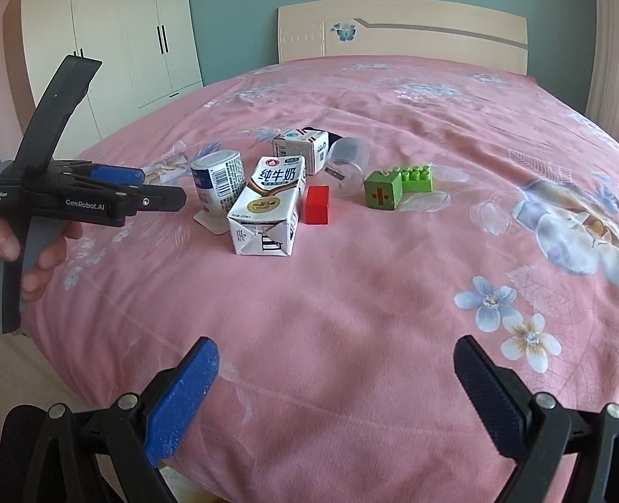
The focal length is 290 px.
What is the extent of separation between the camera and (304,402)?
0.143m

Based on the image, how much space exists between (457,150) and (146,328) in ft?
1.408

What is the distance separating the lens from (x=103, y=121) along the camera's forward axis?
1522 millimetres

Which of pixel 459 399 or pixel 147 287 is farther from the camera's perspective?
pixel 147 287

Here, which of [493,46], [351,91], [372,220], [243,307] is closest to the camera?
[243,307]

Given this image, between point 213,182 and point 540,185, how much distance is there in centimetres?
36.4

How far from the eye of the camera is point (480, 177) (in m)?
0.288

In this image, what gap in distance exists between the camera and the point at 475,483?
9.4 centimetres

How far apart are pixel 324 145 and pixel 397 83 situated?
69.0 centimetres

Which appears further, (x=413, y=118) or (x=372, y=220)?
(x=413, y=118)

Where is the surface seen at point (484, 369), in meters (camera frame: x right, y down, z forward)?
(0.058, 0.040, 0.079)

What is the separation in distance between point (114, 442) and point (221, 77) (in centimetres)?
285.0

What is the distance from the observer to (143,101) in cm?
179.8

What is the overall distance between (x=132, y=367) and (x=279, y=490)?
13.5 centimetres

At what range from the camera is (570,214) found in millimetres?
220

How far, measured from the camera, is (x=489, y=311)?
160 mm

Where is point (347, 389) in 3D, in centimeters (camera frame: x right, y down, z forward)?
(2.0, 7.4, 14.4)

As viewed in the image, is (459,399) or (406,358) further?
(406,358)

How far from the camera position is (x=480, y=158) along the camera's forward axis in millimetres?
335

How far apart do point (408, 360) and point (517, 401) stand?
0.092 meters

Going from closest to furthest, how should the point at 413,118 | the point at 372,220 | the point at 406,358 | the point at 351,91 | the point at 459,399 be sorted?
the point at 459,399
the point at 406,358
the point at 372,220
the point at 413,118
the point at 351,91

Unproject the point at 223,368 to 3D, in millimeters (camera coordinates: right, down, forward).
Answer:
(-53, 69, 160)

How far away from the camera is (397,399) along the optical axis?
135 mm
